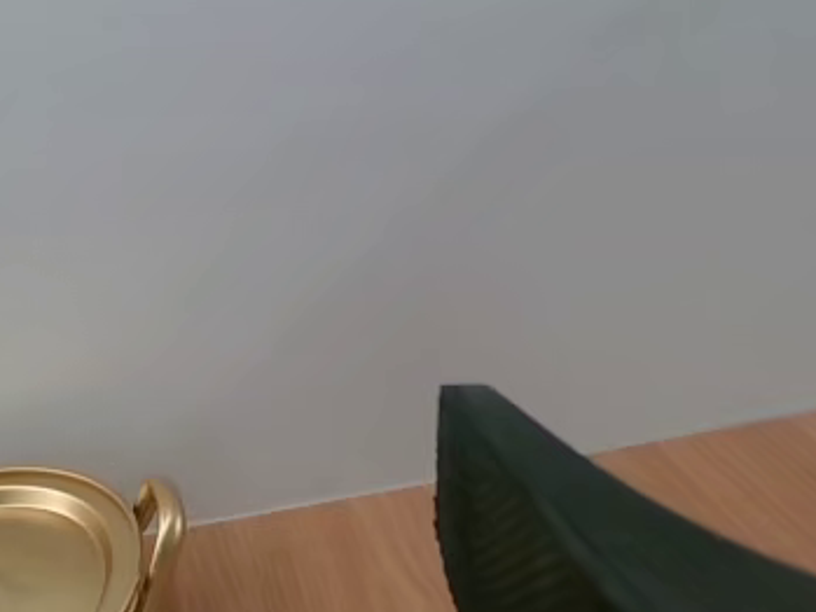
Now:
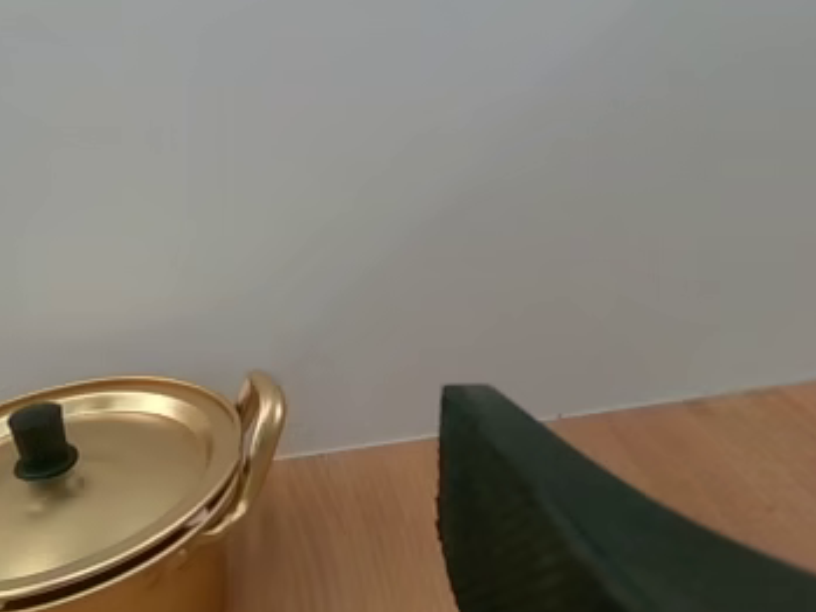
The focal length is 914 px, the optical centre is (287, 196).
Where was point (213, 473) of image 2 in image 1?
[115, 592]
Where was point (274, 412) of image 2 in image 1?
[175, 525]
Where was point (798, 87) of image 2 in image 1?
[680, 167]
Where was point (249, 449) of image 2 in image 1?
[149, 565]
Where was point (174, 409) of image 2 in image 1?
[71, 508]
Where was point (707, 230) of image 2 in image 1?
[592, 299]
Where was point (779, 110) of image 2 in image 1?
[662, 189]
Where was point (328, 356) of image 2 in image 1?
[226, 428]
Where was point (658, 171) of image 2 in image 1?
[548, 247]
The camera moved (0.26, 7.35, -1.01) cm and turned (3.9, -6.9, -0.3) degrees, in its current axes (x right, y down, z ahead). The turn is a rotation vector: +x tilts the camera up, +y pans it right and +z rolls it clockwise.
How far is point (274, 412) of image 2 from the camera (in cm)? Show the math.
Match in image 1: (175, 525)
Lens distortion: small
Without the rotation = (175, 525) rotated by (-3.9, 6.9, 0.3) degrees = (282, 594)
Disparity in y = 594 - 412 = 182 px
Pixels from centre = 594 - 196 = 398 px
Depth = (focal length * move down - pixels from centre * move ahead) / disparity = (914 * 7.35 - 398 * (-1.01)) / 182 = (6717.9 - (-401.98)) / 182 = 7119.88 / 182 = 39.1 cm
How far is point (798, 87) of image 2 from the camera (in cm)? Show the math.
Match in image 1: (680, 167)
Lens distortion: small
Without the rotation = (680, 167) rotated by (-3.9, 6.9, 0.3) degrees = (818, 232)
Disparity in y = 232 - 87 = 145 px
Pixels from centre = 232 - 196 = 36 px
Depth = (focal length * move down - pixels from centre * move ahead) / disparity = (914 * 7.35 - 36 * (-1.01)) / 145 = (6717.9 - (-36.36)) / 145 = 6754.26 / 145 = 46.6 cm
